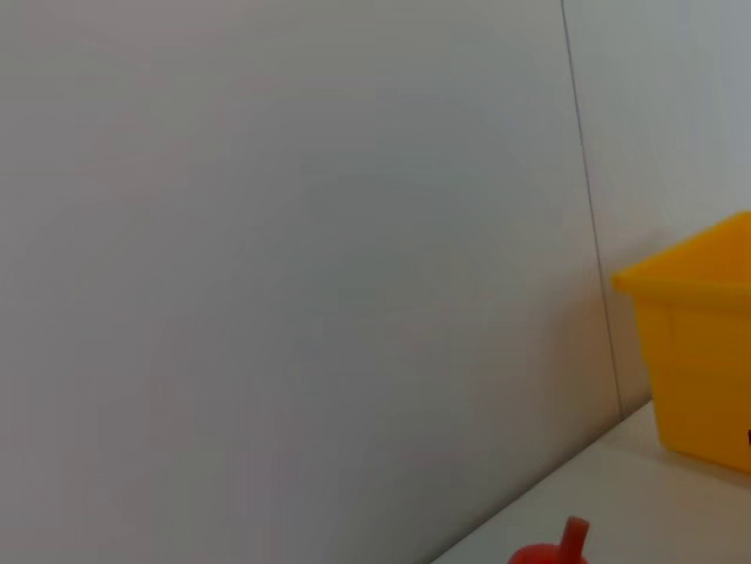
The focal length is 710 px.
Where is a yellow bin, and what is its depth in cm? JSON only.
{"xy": [689, 290], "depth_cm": 38.1}
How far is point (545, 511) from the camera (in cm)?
42.1
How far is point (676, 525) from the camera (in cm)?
38.3
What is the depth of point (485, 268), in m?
0.417
